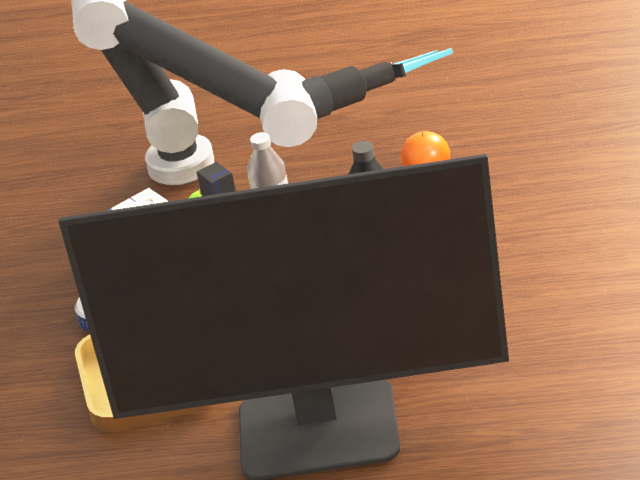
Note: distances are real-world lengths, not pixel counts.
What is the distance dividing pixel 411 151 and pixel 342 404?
1.824 feet

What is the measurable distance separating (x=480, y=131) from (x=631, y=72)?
11.89 inches

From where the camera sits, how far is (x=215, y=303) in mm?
2402

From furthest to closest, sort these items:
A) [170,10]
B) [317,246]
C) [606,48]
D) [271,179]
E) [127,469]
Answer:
[170,10] → [606,48] → [271,179] → [127,469] → [317,246]

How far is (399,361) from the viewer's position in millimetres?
2478

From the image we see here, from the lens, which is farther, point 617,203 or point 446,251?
point 617,203

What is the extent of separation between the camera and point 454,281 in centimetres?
240.3

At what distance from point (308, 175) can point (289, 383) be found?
649mm

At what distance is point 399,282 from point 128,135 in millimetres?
986

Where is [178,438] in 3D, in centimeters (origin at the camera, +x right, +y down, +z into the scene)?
(-20.0, 28.0, 257.8)

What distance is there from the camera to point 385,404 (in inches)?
100.72

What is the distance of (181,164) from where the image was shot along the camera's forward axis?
308.1 cm

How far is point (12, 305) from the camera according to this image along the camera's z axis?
2.887 metres

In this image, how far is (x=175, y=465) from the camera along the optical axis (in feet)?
8.312

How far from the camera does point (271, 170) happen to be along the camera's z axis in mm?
2845

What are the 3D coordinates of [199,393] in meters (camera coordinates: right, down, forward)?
(-0.165, 0.210, 2.492)

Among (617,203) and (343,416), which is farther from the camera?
(617,203)
